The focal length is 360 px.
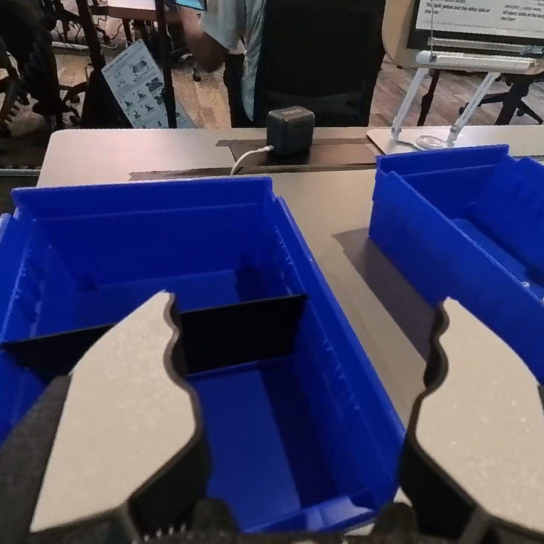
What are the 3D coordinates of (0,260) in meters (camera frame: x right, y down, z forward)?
(-0.178, -0.004, 0.262)

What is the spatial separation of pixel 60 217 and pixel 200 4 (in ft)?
3.677

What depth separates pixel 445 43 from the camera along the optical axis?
562mm

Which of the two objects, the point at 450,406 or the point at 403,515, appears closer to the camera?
the point at 403,515

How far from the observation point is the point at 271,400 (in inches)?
11.20

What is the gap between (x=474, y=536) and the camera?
5.3 centimetres

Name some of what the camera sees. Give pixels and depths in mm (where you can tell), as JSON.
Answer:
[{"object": "grey table", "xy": [344, 262], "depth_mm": 433}, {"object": "white cable", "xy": [245, 155]}]

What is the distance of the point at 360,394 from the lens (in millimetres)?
201

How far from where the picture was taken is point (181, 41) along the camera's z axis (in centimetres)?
363.2

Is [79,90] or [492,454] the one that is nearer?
[492,454]

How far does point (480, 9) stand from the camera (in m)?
0.548

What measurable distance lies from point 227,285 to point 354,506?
0.836 ft

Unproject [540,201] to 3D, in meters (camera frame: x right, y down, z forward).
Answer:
(0.339, -0.086, 0.427)

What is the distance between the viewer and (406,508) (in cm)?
5.3

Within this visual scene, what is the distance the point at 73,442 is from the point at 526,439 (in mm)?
90

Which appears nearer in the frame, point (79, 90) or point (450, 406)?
point (450, 406)

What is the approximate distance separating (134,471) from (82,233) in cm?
32.4

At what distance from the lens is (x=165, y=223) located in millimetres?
361
